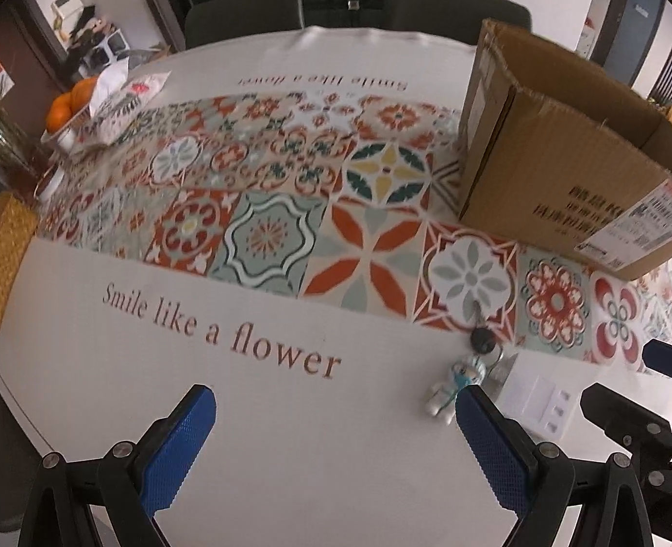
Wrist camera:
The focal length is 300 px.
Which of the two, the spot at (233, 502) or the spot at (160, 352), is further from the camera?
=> the spot at (160, 352)
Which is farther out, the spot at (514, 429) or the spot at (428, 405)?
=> the spot at (428, 405)
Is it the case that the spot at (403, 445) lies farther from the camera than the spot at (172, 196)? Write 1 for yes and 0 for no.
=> 0
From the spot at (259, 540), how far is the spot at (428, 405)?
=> 176 millimeters
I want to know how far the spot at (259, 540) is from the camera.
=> 159 millimeters
